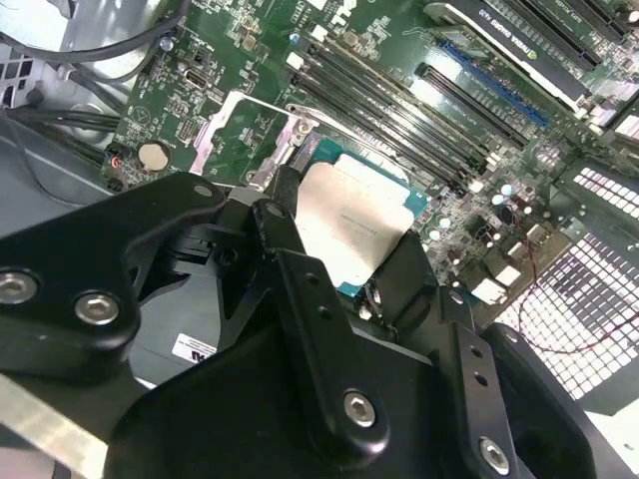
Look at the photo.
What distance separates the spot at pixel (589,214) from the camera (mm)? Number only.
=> 268
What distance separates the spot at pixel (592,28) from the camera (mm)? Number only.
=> 243
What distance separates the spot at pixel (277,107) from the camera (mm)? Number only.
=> 267
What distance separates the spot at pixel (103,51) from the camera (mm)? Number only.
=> 196
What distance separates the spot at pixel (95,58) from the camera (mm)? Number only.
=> 195
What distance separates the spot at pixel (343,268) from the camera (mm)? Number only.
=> 153
